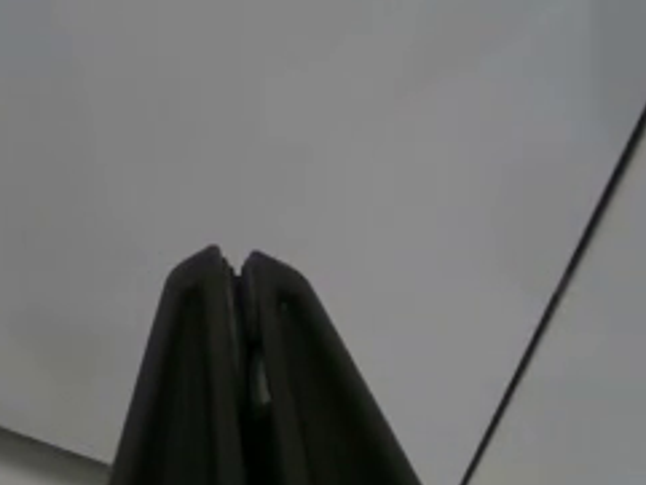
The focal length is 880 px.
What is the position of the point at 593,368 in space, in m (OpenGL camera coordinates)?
(0.135, -0.066, -0.470)

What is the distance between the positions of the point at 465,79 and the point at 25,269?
12.04 inches

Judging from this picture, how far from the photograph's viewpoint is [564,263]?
16.74 inches

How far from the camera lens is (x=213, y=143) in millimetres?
431

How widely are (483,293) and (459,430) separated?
4.78 inches

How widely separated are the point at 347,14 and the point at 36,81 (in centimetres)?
16.3

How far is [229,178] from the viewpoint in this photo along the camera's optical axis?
447 mm

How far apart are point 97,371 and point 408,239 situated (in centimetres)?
26.9

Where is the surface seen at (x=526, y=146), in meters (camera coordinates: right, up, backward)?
(0.084, 0.040, -0.391)

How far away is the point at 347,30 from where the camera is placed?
37.2cm

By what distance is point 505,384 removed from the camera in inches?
19.55

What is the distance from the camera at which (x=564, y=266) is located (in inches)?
16.79

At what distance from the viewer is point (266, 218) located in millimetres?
461

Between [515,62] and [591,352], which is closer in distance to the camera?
[515,62]

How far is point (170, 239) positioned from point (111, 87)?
103 millimetres

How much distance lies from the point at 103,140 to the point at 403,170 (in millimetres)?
154

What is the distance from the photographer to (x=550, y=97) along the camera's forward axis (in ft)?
1.223

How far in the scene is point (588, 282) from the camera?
430 mm

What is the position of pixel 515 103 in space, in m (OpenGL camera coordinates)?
(0.077, 0.056, -0.379)
